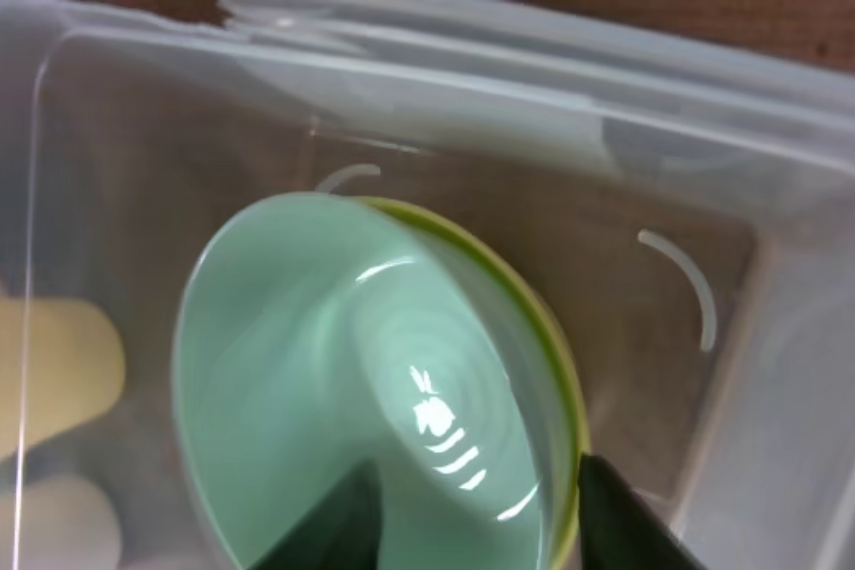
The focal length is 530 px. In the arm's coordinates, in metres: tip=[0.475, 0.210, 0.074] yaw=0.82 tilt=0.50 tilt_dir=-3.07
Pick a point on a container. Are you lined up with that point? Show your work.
Container: pixel (575, 131)
Where the gripper would land: (562, 378)
Gap right in the picture: about 0.003 m
Gap up in the picture: about 0.077 m
Picture right, in the arm's axes = (cos(yaw), sin(yaw)) = (cos(0.82), sin(0.82)) = (0.682, 0.731)
Picture up, in the arm's axes = (-sin(yaw), cos(yaw)) = (-0.731, 0.682)
Move = gap right * picture right + gap up * picture up = 0.003 * (0.682, 0.731) + 0.077 * (-0.731, 0.682) = (-0.054, 0.055) m
New position = tip + move = (0.475, 0.210) + (-0.054, 0.055) = (0.421, 0.265) m
Distance to move = sqrt((-0.054)^2 + 0.055^2) = 0.077 m
Lined up (within 0.02 m)? 0.077 >= 0.02, so no
